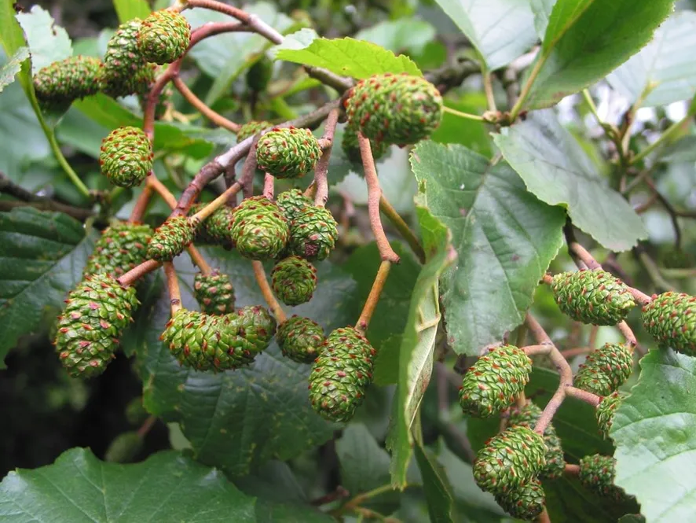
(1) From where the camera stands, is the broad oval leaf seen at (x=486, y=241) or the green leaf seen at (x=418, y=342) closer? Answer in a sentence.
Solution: When the broad oval leaf seen at (x=486, y=241) and the green leaf seen at (x=418, y=342) are compared by distance to the camera, the closer is the green leaf.
